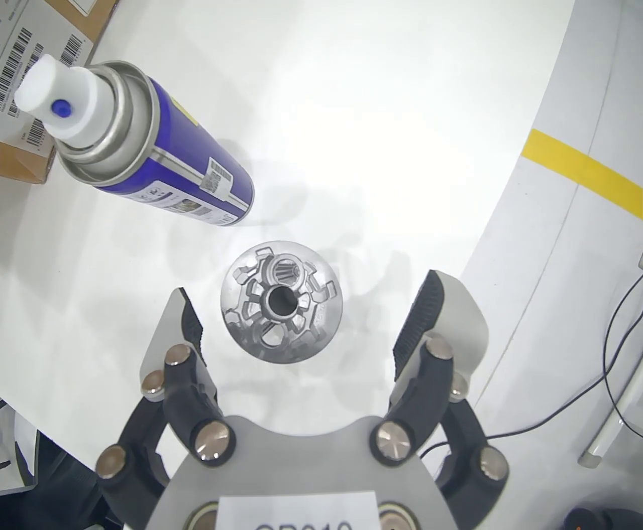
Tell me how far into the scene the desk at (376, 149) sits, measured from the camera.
About 15.8 centimetres.
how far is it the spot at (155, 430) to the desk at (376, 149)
~17.9 centimetres
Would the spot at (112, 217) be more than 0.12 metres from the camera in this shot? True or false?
true
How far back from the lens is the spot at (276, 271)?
The depth is 11.5 centimetres.
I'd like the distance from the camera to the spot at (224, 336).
I'd estimate 18.1 centimetres.
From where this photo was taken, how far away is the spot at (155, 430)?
That's 7.6 centimetres.
